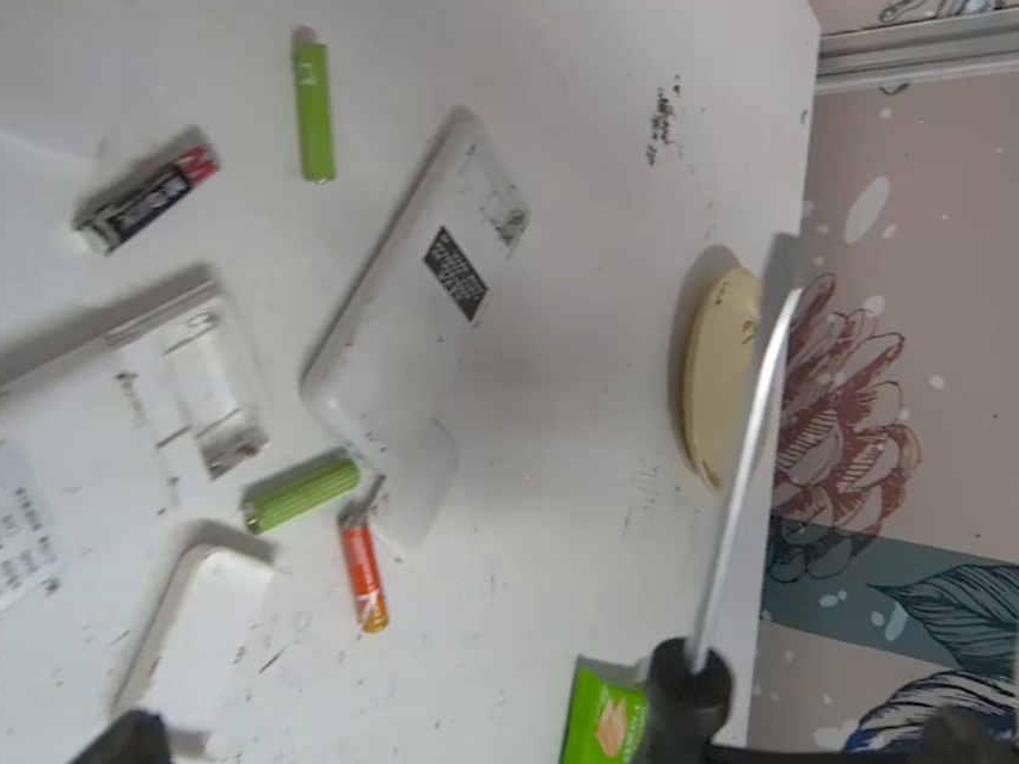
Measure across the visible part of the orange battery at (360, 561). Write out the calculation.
Actual size ≈ 4.5 cm
Edges: (350, 511), (376, 632)
Size in the image = √((376 − 350)² + (632 − 511)²) = 124 px
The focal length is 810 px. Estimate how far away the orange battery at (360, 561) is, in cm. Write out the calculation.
Distance from the camera = focal length × actual size ÷ size in the image = 810 × 4.5 ÷ 124 = 29.4 cm
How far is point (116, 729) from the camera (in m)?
0.087
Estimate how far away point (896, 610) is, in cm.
66.4
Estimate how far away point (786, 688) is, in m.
0.699
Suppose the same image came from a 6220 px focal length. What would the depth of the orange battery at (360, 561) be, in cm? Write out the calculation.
Distance from the camera = focal length × actual size ÷ size in the image = 6220 × 4.5 ÷ 124 = 225.7 cm
